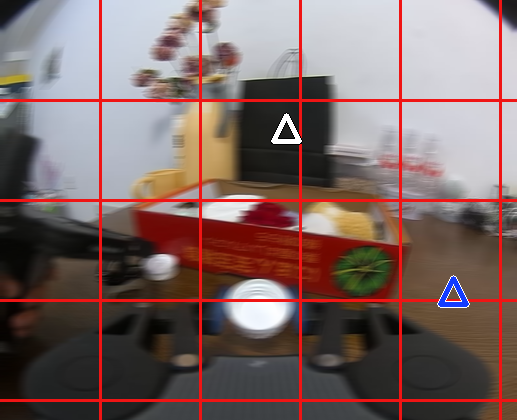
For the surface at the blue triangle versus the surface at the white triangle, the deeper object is the surface at the white triangle.
